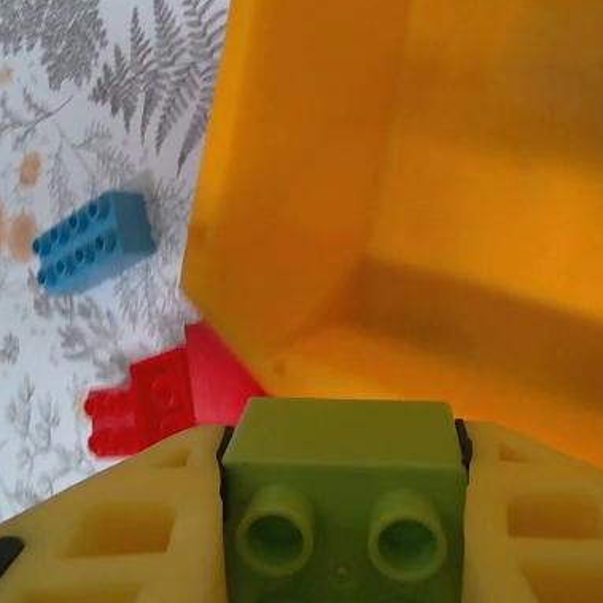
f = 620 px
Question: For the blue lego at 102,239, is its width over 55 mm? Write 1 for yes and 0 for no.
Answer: 0

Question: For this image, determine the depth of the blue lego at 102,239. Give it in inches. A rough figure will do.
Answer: 11

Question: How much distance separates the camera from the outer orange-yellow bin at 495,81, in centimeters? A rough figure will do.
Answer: 20

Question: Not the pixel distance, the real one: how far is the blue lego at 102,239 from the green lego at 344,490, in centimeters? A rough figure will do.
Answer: 23

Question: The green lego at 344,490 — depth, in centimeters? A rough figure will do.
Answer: 8

